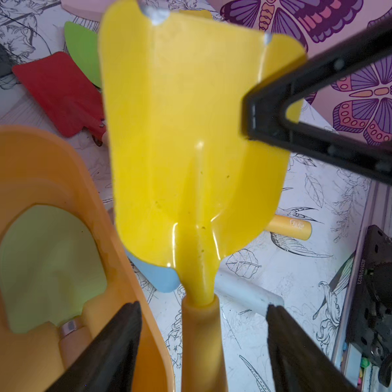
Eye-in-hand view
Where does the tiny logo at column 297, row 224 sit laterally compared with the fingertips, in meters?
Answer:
0.120 m right.
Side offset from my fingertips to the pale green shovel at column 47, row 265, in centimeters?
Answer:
13.5 cm left.
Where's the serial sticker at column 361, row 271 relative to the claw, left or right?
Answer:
Right.
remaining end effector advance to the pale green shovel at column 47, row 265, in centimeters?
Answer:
8.0 cm.
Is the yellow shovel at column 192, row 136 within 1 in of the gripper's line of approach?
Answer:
Nope.
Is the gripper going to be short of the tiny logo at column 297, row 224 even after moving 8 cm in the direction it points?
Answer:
Yep.
